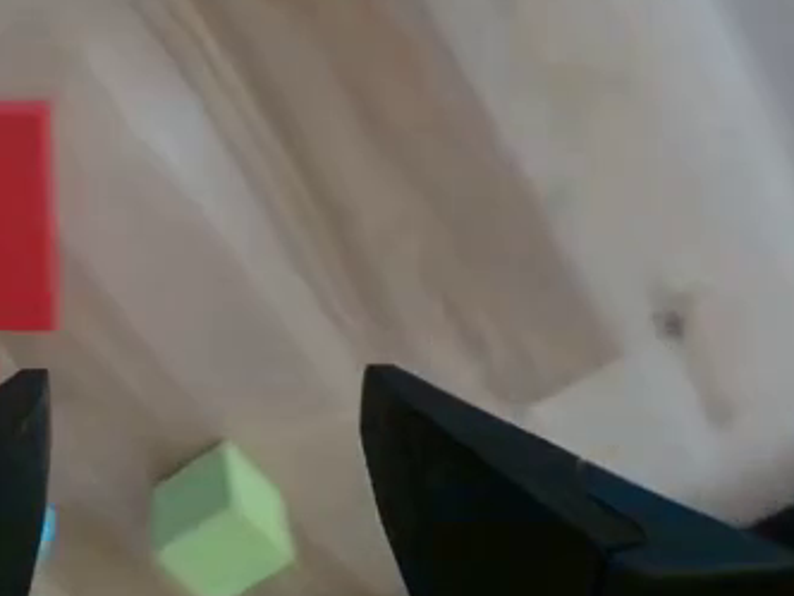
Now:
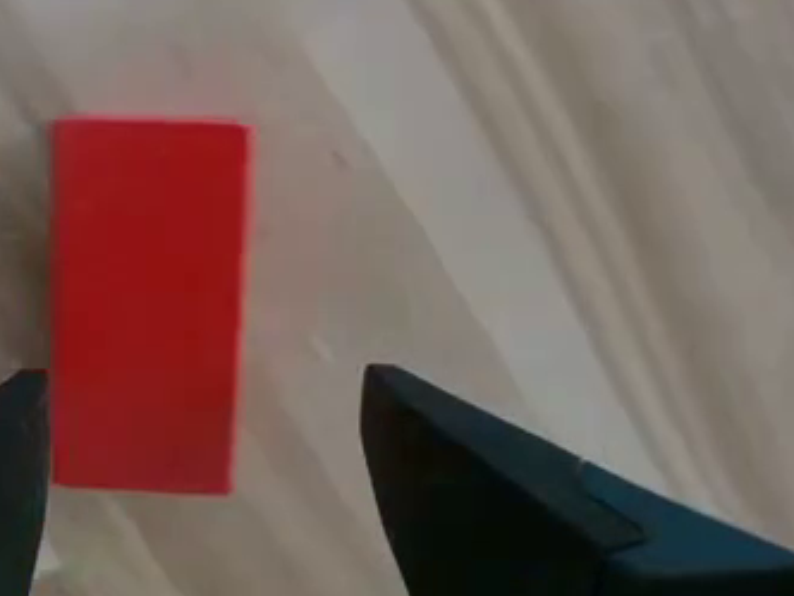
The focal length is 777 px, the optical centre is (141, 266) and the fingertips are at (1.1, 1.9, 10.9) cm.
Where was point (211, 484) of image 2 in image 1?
[43, 325]
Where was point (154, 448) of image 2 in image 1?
[2, 302]
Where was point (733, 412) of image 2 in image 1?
[364, 266]
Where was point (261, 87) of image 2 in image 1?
[58, 77]
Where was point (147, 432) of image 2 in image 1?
out of view
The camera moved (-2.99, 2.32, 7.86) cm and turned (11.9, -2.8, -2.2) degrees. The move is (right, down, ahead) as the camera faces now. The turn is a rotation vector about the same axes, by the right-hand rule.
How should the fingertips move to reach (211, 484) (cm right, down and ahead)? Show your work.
Match in image 1: (43, 325)
Lens distortion: small
Without the rotation = (43, 325) rotated by (-11.9, 2.8, 2.2) degrees = (73, 488)
Disparity in x = 73 - 211 = -138 px
Pixels from centre = 73 - 141 = -68 px
Depth = (focal length * move right - pixels from centre * move ahead) / disparity = (777 * (-2.99) - (-68) * 7.86) / (-138) = (-2323.23 - (-534.48)) / (-138) = -1788.75 / (-138) = 13.0 cm
Right of the camera = (x - centre x) * depth / focal length = (211 - 141) * 13.0 / 777 = 1.2 cm
Down from the camera = (y - centre y) * depth / focal length = (484 - 266) * 13.0 / 777 = 3.6 cm
Offset = (right, down, depth) - fingertips = (1.2, 3.6, 13.0) - (1.1, 1.9, 10.9) = (0.1, 1.7, 2.1) cm
Between the fingers? no
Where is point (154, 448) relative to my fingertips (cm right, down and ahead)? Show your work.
Match in image 1: (2, 302)
Lens distortion: small
Without the rotation = (2, 302) rotated by (-11.9, 2.8, 2.2) degrees = (33, 462)
Disparity in x = 33 - 154 = -121 px
Pixels from centre = 33 - 141 = -108 px
Depth = (focal length * move right - pixels from centre * move ahead) / disparity = (777 * (-2.99) - (-108) * 7.86) / (-121) = (-2323.23 - (-848.88)) / (-121) = -1474.35 / (-121) = 12.2 cm
Right of the camera = (x - centre x) * depth / focal length = (154 - 141) * 12.2 / 777 = 0.2 cm
Down from the camera = (y - centre y) * depth / focal length = (448 - 266) * 12.2 / 777 = 2.9 cm
Offset = (right, down, depth) - fingertips = (0.2, 2.9, 12.2) - (1.1, 1.9, 10.9) = (-0.9, 1.0, 1.3) cm
Between the fingers? maybe
